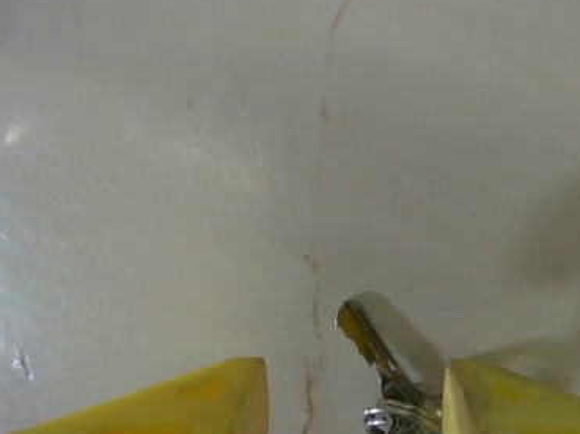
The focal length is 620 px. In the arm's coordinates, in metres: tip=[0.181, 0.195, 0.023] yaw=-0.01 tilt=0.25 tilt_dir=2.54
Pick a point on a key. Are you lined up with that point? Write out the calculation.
Key: at (385, 390)
Going straight down, the gripper lands at: (365, 358)
Gap right in the picture ≈ 0.003 m
Gap up in the picture ≈ -0.006 m
Picture right, in the arm's axes = (cos(yaw), sin(yaw)) = (cos(-0.01), sin(-0.01)) = (1.000, -0.010)
Picture up, in the arm's axes = (-sin(yaw), cos(yaw)) = (0.010, 1.000)
Move = gap right · picture right + gap up · picture up = 0.003 · (1.000, -0.010) + (-0.006) · (0.010, 1.000) = (0.003, -0.006) m
New position = tip + move = (0.181, 0.195) + (0.003, -0.006) = (0.184, 0.189) m
Distance to move = √(0.003² + (-0.006)²) = 0.007 m
Lined up (within 0.02 m)? 0.007 < 0.02, so yes
